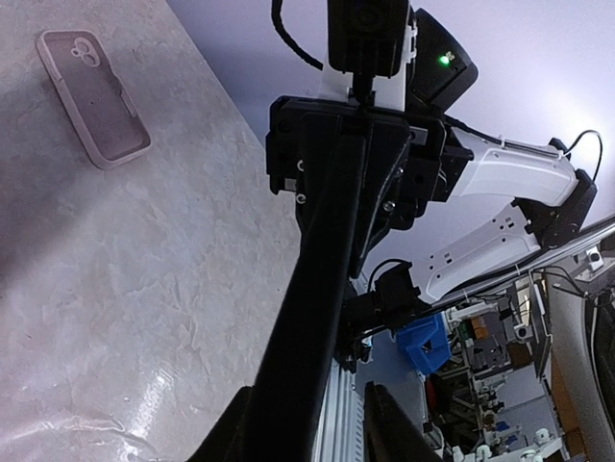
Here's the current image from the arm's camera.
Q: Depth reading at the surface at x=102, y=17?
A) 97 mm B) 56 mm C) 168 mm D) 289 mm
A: D
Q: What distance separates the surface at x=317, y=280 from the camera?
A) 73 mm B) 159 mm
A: A
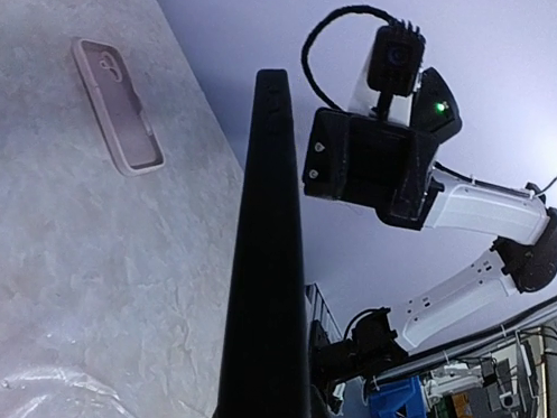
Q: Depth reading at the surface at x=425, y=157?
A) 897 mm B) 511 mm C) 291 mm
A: C
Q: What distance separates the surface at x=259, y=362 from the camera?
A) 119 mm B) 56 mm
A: B
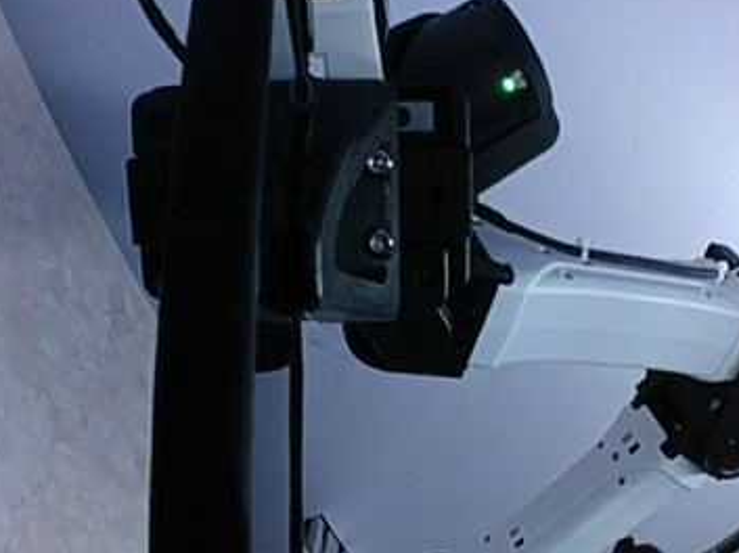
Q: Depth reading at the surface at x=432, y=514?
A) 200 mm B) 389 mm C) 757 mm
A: C
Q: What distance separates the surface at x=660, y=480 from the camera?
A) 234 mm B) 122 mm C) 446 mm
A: C
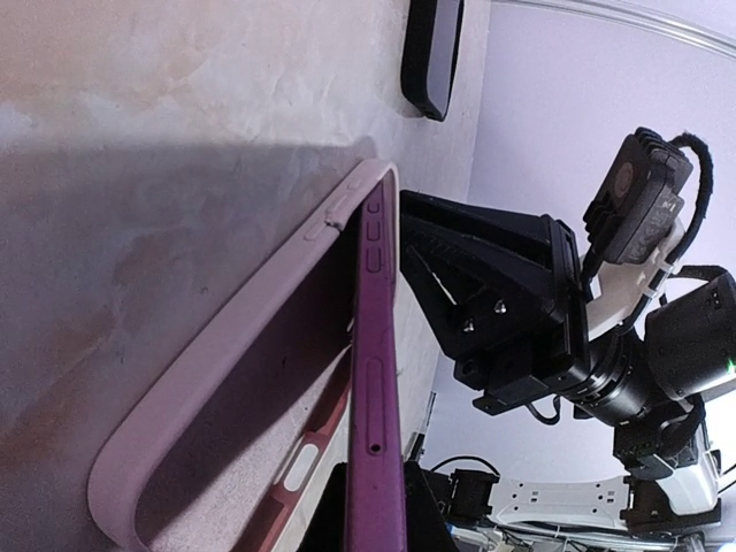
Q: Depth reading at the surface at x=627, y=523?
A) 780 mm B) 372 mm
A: B
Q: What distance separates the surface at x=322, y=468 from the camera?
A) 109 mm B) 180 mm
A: B
